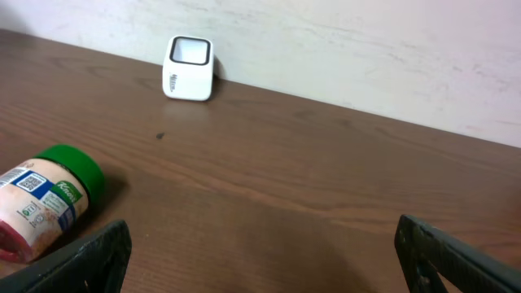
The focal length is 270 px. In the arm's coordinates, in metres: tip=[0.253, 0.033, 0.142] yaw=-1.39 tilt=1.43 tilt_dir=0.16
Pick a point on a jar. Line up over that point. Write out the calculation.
Jar: at (49, 204)
Spot straight below the gripper: below the image
Offset right in the image ≈ -0.152 m
Offset up in the image ≈ 0.085 m
Image right, in the arm's axes = (cos(yaw), sin(yaw)) = (cos(-1.39), sin(-1.39)) = (0.180, -0.984)
Image up, in the arm's axes = (-sin(yaw), cos(yaw)) = (0.984, 0.180)
Move = offset right · image right + offset up · image up = -0.152 · (0.180, -0.984) + 0.085 · (0.984, 0.180) = (0.056, 0.165) m
Target = tip + move = (0.253, 0.033) + (0.056, 0.165) = (0.309, 0.198) m
Distance to move = √(0.056² + 0.165²) = 0.174 m
Lined up before the move (within 0.02 m)? 0.174 ≥ 0.02, so no
